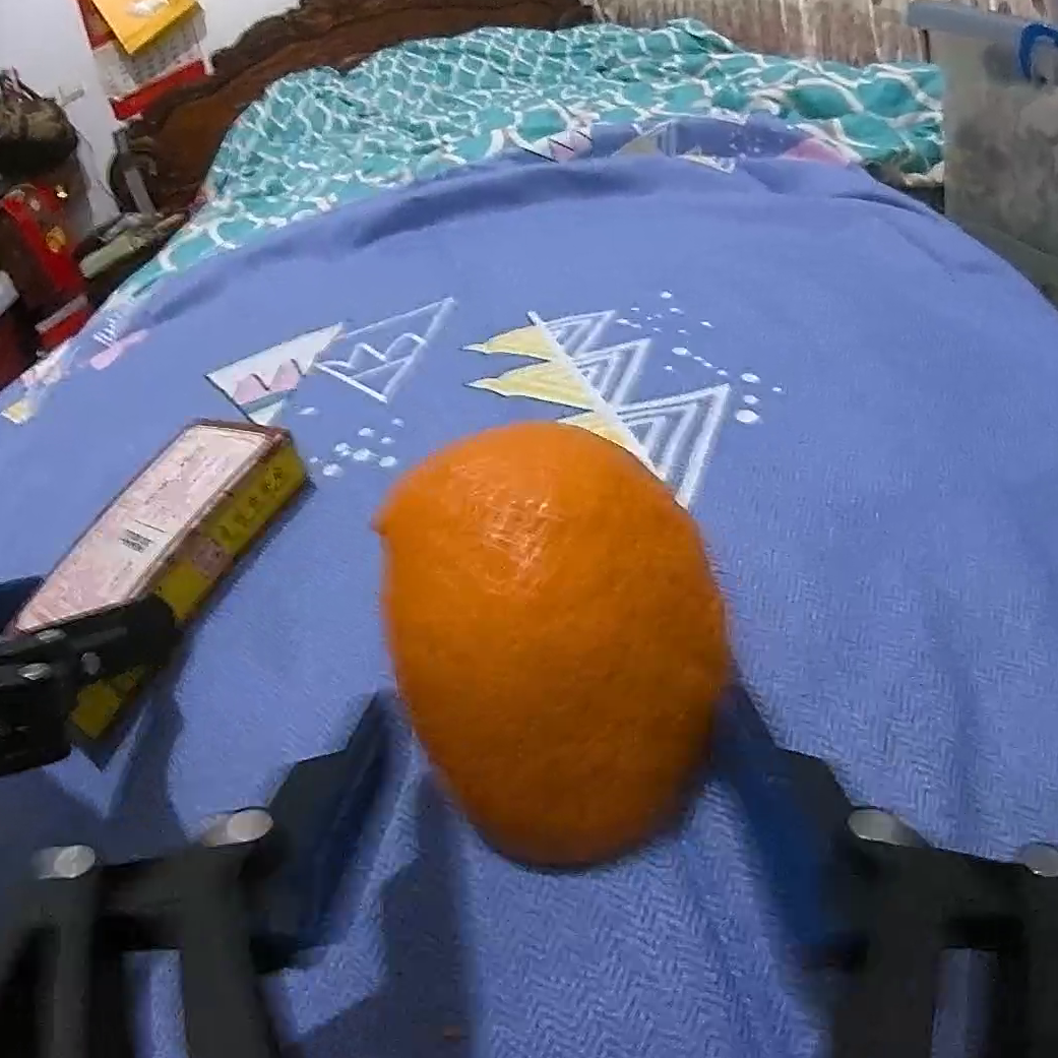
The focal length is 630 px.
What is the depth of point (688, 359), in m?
0.229
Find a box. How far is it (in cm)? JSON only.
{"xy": [171, 522], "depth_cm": 17.0}
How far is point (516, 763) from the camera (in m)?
0.101
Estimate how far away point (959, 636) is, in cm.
12.9
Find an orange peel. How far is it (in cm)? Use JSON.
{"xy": [558, 644], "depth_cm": 9.7}
